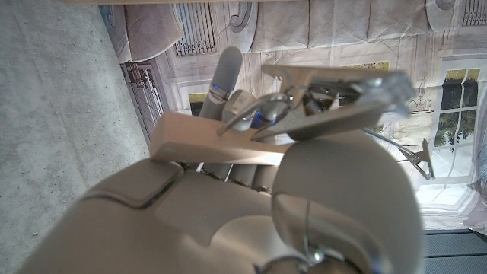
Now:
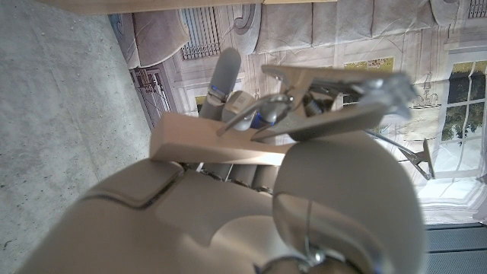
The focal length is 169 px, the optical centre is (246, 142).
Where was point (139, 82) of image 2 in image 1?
[130, 77]
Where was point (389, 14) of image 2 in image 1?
[385, 18]
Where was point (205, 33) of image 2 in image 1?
[200, 30]
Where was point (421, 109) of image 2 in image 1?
[415, 115]
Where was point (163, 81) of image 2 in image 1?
[156, 77]
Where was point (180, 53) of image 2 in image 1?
[174, 49]
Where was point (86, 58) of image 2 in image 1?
[73, 49]
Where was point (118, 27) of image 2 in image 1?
[109, 19]
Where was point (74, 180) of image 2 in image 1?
[56, 177]
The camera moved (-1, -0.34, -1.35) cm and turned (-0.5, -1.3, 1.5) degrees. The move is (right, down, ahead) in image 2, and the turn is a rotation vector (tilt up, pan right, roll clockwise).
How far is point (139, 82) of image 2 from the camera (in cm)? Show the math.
Same point in image 1: (130, 77)
Lens distortion: small
Corrected for the turn = (130, 77) rotated by (0.5, 1.3, -1.5) degrees = (134, 79)
Shift in x = 134 - 139 = -5 px, too small to triangulate
Depth ~ 60.7 cm
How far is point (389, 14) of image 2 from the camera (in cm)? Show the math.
Same point in image 1: (385, 18)
Lens distortion: small, but non-square pixels can throw off triangulation
Depth ~ 52.6 cm
